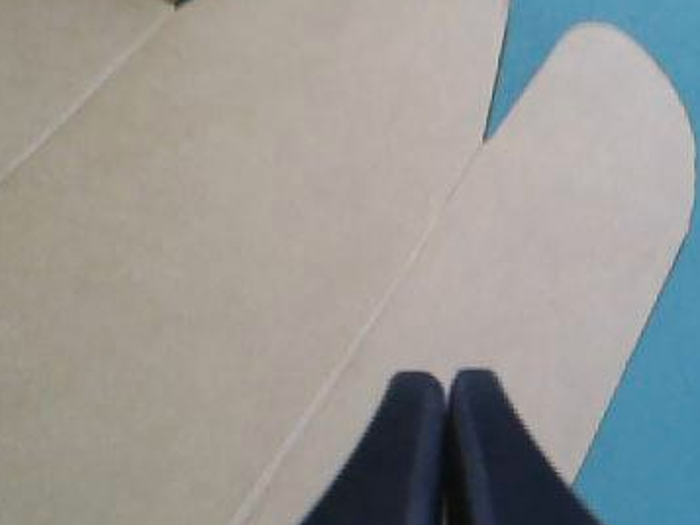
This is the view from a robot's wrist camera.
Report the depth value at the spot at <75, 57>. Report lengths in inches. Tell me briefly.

18.9 in from the camera.

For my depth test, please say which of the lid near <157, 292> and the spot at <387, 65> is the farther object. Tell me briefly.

The spot at <387, 65>.

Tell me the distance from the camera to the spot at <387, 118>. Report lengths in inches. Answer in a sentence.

It's about 18.0 in away.

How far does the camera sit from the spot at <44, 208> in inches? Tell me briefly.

Approximately 17.0 in.

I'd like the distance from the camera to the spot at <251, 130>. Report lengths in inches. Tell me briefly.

Estimated at 17.8 in.

